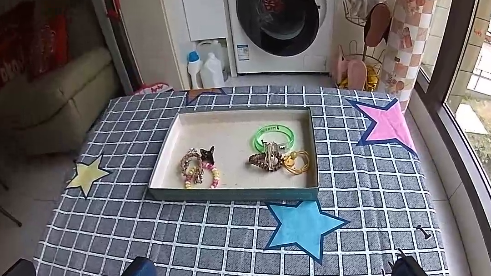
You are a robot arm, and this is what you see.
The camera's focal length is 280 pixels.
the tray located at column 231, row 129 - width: 30 cm
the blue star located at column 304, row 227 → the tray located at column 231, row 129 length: 27 cm
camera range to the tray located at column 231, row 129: 58 cm
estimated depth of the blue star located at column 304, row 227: 43 cm
